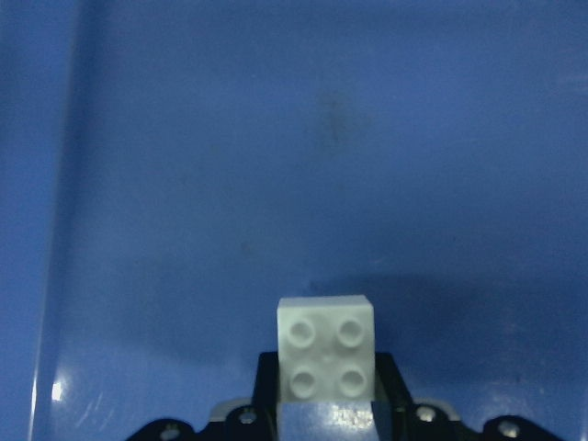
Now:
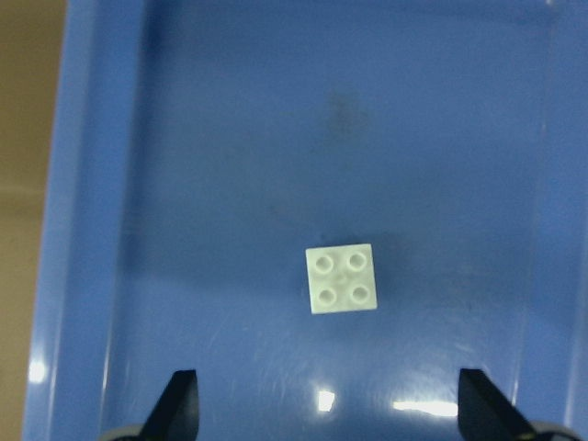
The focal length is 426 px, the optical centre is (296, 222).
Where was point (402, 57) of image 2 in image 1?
[415, 37]
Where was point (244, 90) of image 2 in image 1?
[205, 89]
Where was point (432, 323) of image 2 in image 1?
[465, 401]
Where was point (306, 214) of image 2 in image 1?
[289, 253]
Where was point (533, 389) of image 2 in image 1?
out of view
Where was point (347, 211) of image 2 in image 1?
[345, 248]
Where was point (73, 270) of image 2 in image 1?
out of view
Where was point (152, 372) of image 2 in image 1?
out of view
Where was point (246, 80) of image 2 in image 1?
[207, 76]
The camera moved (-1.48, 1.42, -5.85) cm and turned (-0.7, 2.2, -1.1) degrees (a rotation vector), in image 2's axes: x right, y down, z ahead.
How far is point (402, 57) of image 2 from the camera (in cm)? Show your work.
In image 1: (415, 37)
Lens distortion: small
With the camera's turn undone = (415, 37) rotated by (0.7, -2.2, 1.1) degrees = (402, 35)
Shift in y = 35 − 57 = -22 px
Pixels from centre = 35 − 222 = -187 px
Depth = (focal length × move down − pixels from centre × move ahead) / shift = (426 × 1.42 − (-187) × (-5.85)) / (-22) = (604.92 − 1093.95) / (-22) = -489.03 / (-22) = 22.2 cm
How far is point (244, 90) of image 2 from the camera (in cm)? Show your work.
In image 1: (205, 89)
Lens distortion: small
With the camera's turn undone = (205, 89) rotated by (0.7, -2.2, 1.1) degrees = (190, 80)
Shift in x = 190 − 244 = -54 px
Pixels from centre = 190 − 296 = -106 px
Depth = (focal length × move right − pixels from centre × move ahead) / shift = (426 × (-1.48) − (-106) × (-5.85)) / (-54) = (-630.48 − 620.1) / (-54) = -1250.58 / (-54) = 23.2 cm
